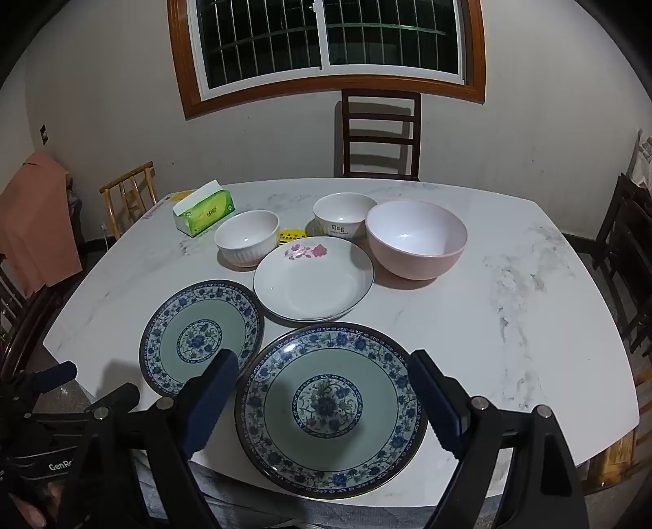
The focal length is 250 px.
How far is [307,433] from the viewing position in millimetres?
218

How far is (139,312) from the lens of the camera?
36.3 cm

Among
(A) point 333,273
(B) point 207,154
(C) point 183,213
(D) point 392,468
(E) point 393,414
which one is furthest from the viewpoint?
(B) point 207,154

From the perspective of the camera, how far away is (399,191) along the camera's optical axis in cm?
58.3

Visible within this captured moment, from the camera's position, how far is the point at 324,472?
0.602 ft

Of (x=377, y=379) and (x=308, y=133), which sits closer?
(x=377, y=379)

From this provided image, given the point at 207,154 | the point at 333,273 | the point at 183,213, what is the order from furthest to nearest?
the point at 207,154
the point at 183,213
the point at 333,273

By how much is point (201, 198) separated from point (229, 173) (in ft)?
2.84

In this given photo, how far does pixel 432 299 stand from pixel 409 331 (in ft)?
0.22

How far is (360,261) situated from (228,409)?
0.895ft

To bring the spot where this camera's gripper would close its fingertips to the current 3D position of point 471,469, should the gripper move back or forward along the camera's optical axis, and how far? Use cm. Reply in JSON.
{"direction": "back", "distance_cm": 8.7}

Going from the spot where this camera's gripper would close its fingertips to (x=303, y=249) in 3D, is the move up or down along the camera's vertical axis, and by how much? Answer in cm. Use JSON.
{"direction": "up", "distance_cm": 8.9}

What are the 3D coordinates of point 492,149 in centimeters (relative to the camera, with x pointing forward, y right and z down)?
(93.3, 87.8, -68.3)

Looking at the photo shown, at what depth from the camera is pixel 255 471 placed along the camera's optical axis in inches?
7.61

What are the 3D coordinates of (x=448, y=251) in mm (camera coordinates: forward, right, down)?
(356, 199, -47)

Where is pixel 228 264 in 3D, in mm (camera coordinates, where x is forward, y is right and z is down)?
(430, -168, -30)

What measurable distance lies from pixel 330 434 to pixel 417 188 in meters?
0.60

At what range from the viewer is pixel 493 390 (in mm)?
223

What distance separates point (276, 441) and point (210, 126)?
55.38 inches

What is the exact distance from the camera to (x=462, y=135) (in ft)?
3.06

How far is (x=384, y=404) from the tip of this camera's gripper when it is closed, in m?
0.15

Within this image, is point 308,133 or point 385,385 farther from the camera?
point 308,133

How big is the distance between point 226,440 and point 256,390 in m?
0.07

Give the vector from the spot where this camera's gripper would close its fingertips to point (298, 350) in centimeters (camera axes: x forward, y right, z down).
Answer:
(15.4, -2.9, 4.4)

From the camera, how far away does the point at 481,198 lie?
1.800ft

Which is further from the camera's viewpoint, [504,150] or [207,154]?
[207,154]

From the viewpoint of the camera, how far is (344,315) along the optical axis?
327 millimetres
